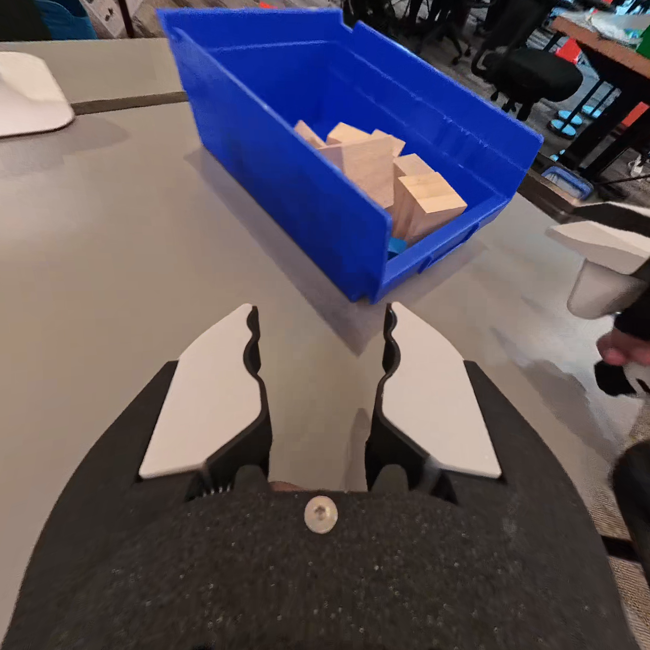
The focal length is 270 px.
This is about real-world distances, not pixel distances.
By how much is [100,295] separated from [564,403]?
1.267 ft

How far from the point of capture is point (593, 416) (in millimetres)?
232

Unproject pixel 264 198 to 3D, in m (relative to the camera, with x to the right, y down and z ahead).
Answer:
(-0.059, -0.123, 0.264)

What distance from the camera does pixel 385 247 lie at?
0.167 metres

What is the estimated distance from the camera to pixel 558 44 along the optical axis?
3.326 meters

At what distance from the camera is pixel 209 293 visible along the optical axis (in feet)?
0.731

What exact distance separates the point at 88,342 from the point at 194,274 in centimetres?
8.6

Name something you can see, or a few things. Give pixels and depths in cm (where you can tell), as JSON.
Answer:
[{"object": "small blue cube", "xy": [397, 244]}, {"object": "grey table", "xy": [105, 246], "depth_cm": 22.7}]

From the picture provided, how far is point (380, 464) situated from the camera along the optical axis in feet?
0.597

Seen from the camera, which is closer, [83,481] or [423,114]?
[83,481]

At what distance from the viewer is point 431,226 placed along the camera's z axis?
0.871 ft

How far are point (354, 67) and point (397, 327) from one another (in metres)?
0.381

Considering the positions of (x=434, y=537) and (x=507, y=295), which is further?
(x=507, y=295)

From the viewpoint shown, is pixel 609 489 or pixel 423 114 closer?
pixel 609 489

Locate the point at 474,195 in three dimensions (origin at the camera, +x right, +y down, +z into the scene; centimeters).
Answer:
(16.3, -14.0, 29.6)

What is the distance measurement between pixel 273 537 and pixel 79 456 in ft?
0.583

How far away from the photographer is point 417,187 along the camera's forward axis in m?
0.257

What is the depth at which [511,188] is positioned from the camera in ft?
0.890
